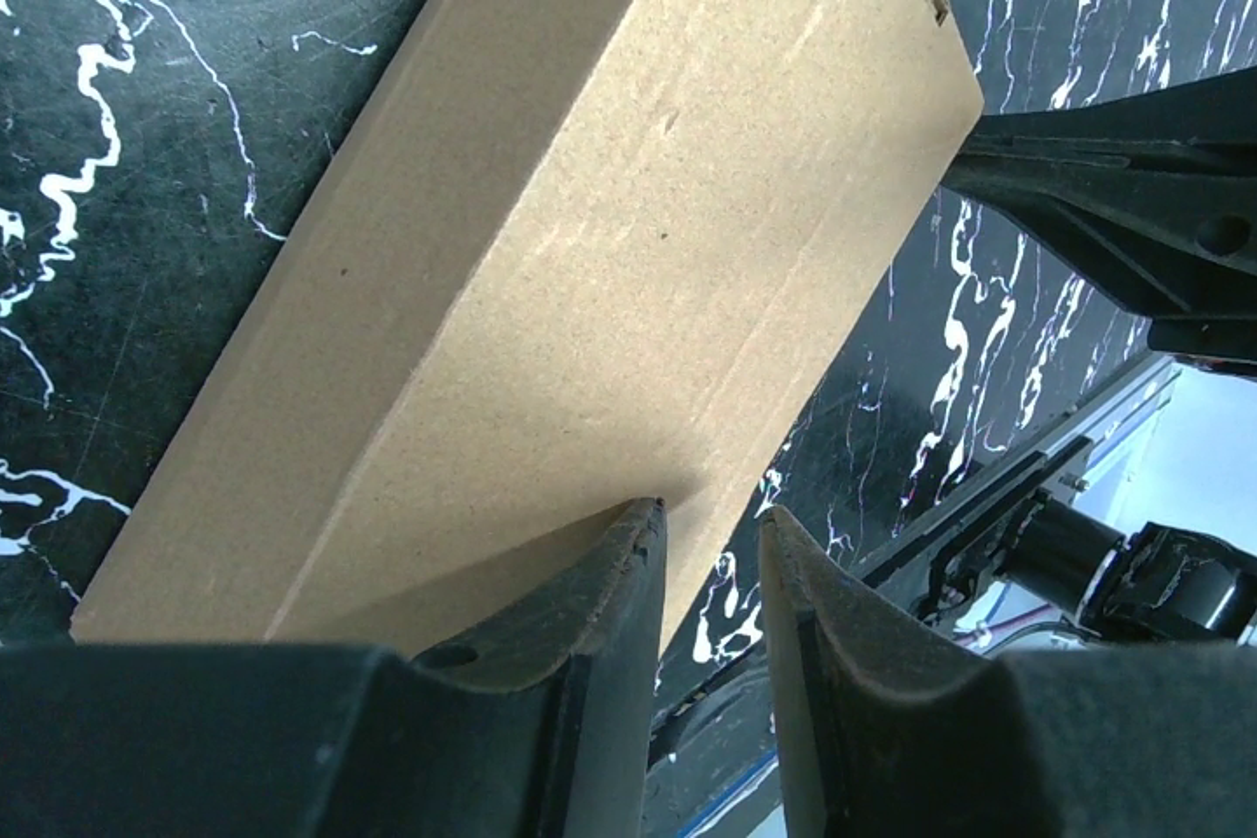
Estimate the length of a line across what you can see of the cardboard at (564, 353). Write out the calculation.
True size ≈ 10.0 cm
Opposite edges: (310, 204), (761, 470)
Apparent size = √((761 − 310)² + (470 − 204)²) = 524 px
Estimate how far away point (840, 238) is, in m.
0.15
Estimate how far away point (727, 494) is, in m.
0.17
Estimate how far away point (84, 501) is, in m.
0.12
